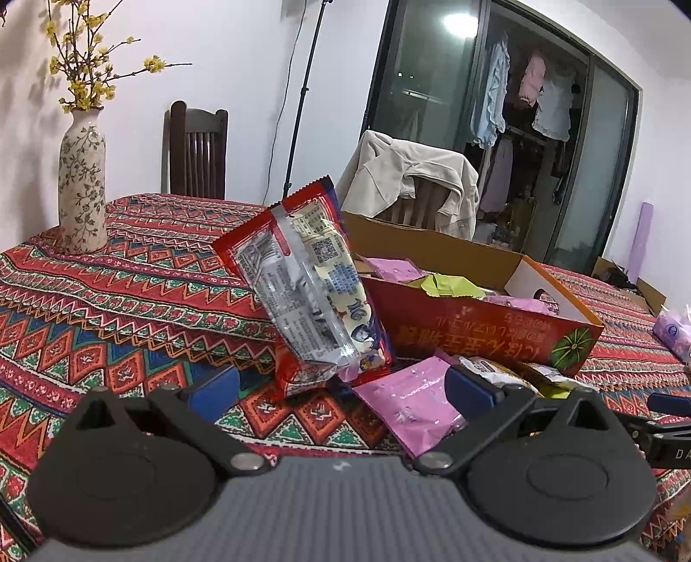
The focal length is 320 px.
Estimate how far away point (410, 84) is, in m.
1.778
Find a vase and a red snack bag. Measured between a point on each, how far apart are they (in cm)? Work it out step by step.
Vase: pixel (82, 149), depth: about 27.3 cm
Red snack bag: pixel (291, 254), depth: about 22.2 cm
Difference in the image plane: about 32.2 cm
Depth difference = 27.3 - 22.2 = 5.1 cm
Straight-line distance = sqrt(difference in the image plane^2 + depth difference^2) = sqrt(32.2^2 + 5.1^2) = 32.6 cm
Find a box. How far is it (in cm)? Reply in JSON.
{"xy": [421, 323], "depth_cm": 26.8}
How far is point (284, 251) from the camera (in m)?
0.221
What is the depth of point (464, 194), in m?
1.196
